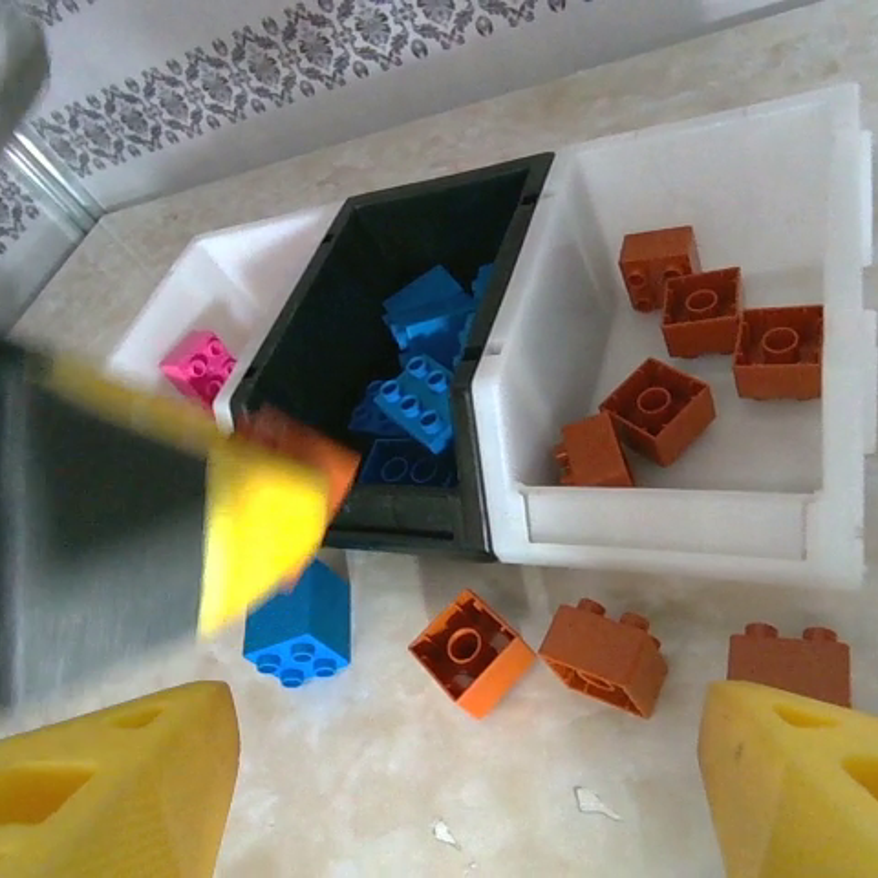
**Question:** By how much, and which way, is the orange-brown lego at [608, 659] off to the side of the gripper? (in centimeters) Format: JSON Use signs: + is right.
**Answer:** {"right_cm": 4.4}

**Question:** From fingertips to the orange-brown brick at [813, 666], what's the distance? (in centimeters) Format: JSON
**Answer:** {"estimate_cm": 14.2}

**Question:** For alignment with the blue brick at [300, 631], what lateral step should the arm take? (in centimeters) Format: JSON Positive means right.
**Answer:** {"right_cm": -6.4}

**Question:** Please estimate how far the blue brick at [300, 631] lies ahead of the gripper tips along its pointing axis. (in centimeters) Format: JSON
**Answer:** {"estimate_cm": 15.3}

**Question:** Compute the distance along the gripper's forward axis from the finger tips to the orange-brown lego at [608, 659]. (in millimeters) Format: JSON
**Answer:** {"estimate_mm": 103}

